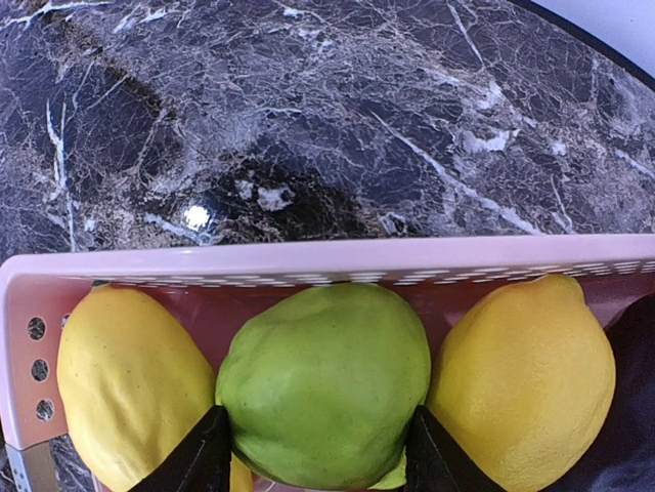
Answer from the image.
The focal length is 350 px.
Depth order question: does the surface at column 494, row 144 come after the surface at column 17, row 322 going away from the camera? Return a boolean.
True
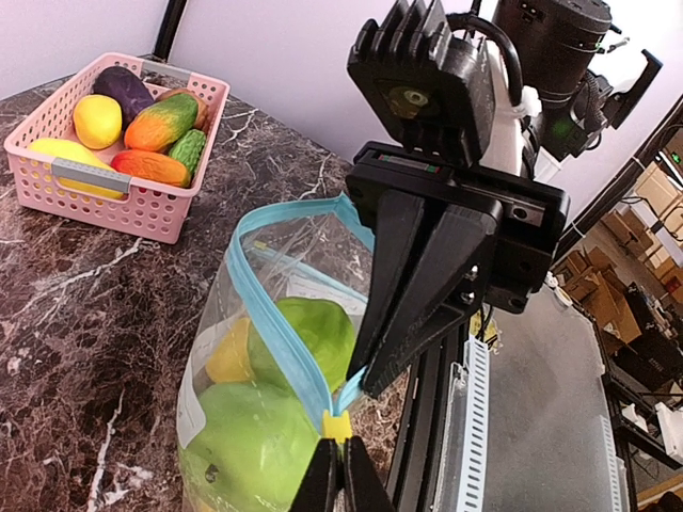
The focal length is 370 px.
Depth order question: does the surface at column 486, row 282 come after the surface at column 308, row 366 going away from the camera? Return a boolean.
True
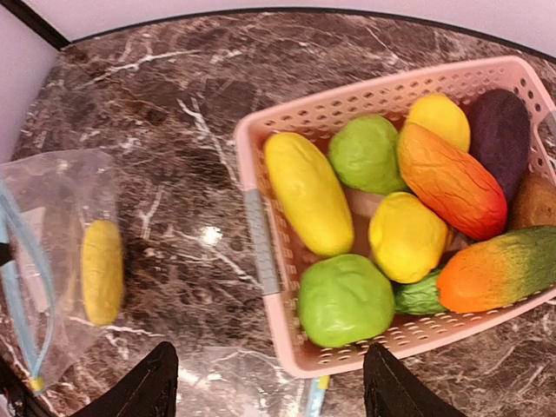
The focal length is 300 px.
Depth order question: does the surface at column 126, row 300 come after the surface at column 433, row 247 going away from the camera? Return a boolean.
True
